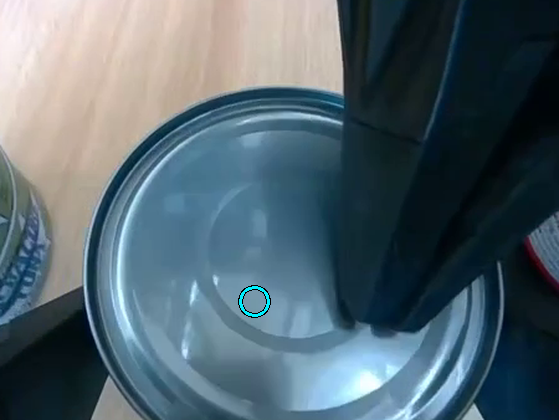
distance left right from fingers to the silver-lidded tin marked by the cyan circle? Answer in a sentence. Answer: The side offset from the fingertips to the silver-lidded tin marked by the cyan circle works out to 8 mm left.
